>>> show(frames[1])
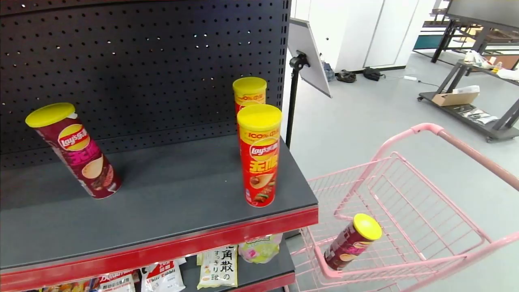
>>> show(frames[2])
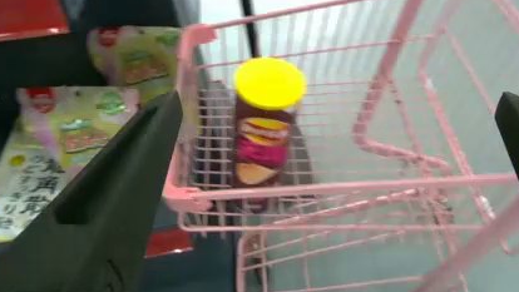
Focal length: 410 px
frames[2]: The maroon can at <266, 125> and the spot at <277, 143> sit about 3.3 centimetres from each other.
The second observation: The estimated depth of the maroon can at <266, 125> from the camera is 41.0 centimetres.
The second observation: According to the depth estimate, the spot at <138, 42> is 67.5 centimetres from the camera.
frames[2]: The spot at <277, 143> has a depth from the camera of 43.5 centimetres.
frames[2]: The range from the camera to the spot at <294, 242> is 108.8 centimetres.
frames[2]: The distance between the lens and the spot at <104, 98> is 58.2 centimetres.
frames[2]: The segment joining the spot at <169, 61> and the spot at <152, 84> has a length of 5.1 centimetres.
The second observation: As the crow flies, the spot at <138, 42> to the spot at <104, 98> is 13.8 centimetres.
